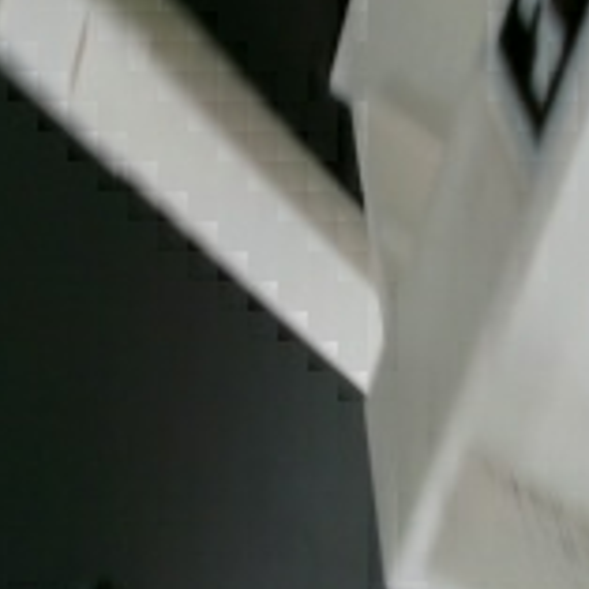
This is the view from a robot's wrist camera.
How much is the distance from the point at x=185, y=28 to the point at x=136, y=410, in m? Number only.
0.095
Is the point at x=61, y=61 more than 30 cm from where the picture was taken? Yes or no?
No.
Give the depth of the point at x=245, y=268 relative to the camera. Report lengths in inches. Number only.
7.5
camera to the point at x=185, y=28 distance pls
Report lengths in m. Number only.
0.191
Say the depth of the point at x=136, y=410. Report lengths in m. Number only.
0.243
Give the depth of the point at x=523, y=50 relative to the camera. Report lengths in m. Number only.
0.086
